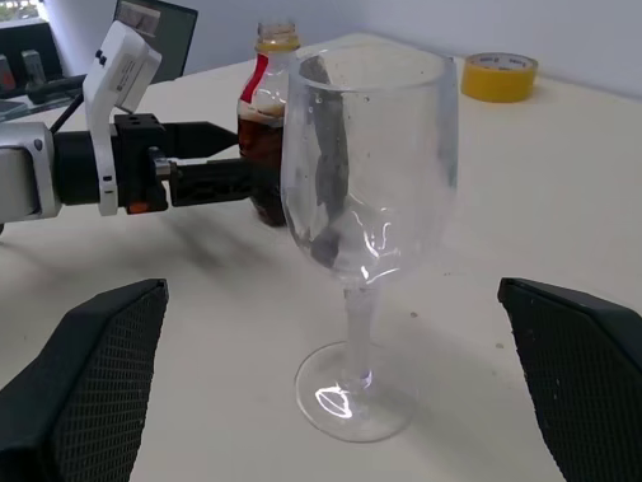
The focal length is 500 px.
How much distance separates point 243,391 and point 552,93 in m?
0.576

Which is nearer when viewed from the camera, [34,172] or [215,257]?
[34,172]

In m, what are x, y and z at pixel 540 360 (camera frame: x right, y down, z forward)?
(0.039, 0.021, 0.092)

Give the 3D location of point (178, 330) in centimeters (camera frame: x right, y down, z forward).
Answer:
(-8.9, 5.5, 30.8)

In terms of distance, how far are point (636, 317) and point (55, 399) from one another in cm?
8.2

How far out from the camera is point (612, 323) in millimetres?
77

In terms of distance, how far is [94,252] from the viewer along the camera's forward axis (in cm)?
37.2

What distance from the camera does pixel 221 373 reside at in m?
0.282

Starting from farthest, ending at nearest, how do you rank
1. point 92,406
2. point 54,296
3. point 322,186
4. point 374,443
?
point 54,296 > point 374,443 > point 322,186 > point 92,406

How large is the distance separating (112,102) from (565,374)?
0.924 feet

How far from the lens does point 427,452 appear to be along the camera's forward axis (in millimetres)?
247

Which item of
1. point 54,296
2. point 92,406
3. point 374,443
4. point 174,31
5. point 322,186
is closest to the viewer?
point 92,406

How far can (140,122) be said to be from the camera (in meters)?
0.318

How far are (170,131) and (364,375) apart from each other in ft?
0.700

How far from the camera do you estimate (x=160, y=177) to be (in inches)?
12.41

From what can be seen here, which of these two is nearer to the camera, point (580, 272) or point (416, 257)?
point (416, 257)

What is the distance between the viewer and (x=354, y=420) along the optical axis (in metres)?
0.259

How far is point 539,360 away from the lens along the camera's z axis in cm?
9.3

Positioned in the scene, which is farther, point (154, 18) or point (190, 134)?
point (154, 18)

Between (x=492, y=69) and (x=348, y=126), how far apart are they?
531 mm

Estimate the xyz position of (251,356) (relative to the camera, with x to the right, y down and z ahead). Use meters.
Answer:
(-0.041, 0.068, 0.293)

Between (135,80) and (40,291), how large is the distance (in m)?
0.163

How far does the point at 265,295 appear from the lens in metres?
0.335
